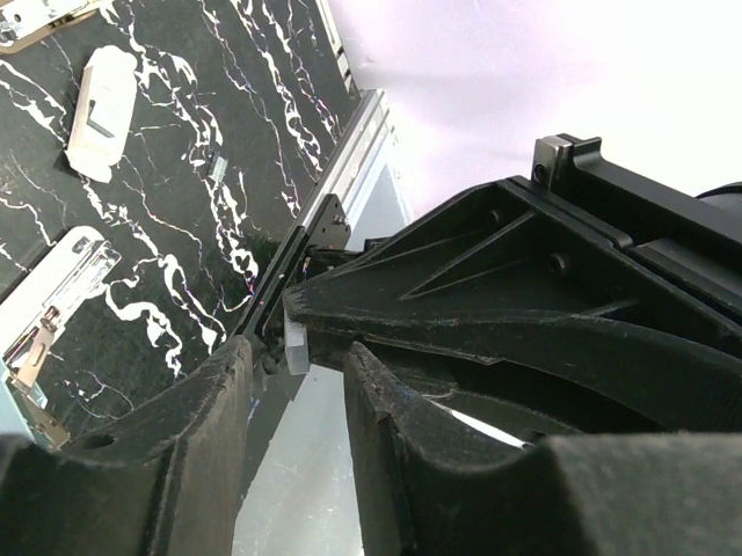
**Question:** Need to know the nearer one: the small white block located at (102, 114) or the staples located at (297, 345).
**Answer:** The staples sits closer.

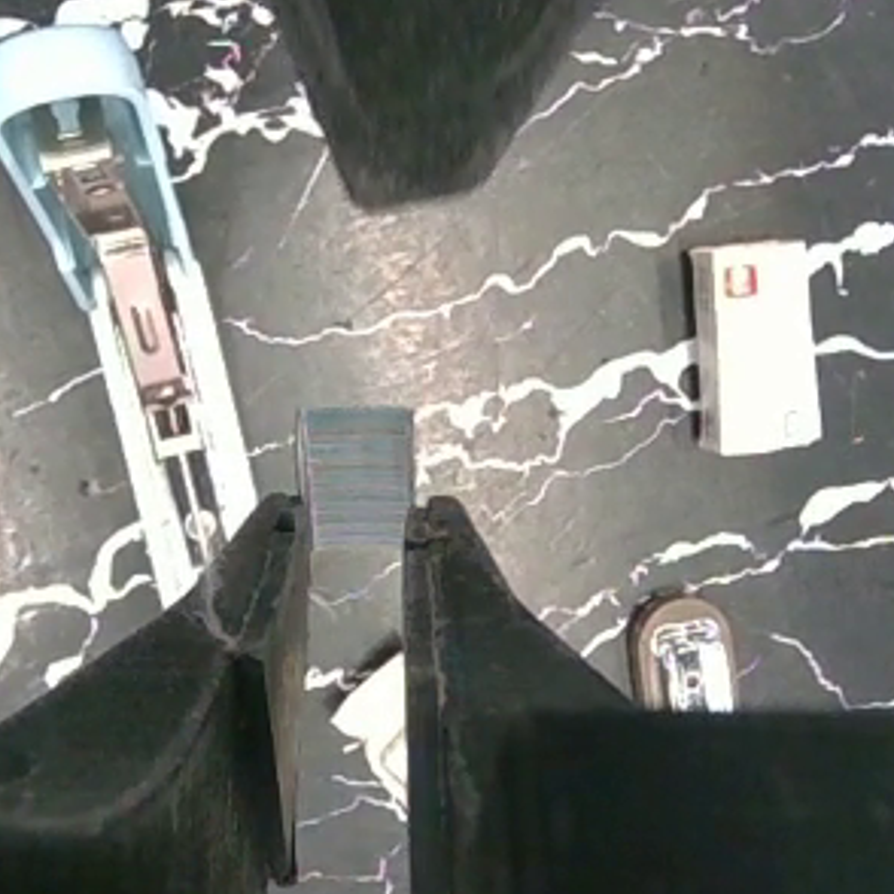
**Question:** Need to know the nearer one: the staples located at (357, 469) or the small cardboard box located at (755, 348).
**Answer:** The staples sits closer.

